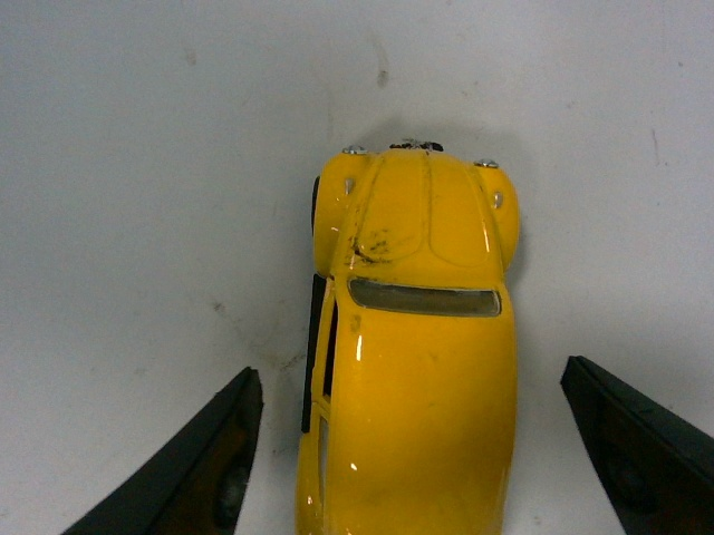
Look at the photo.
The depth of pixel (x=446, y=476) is 82 millimeters.
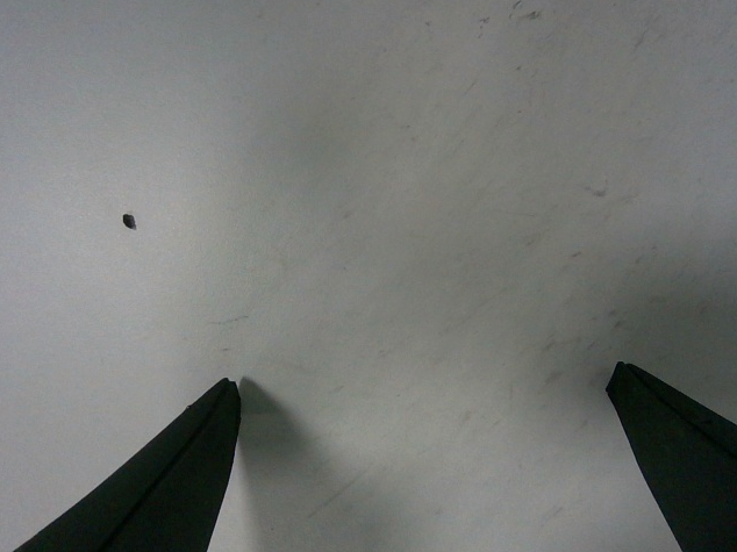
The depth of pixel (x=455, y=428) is 100 millimeters.
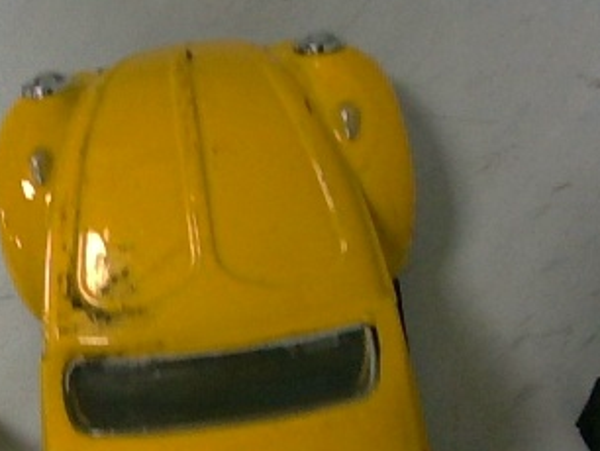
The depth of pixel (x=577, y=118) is 108 millimeters.
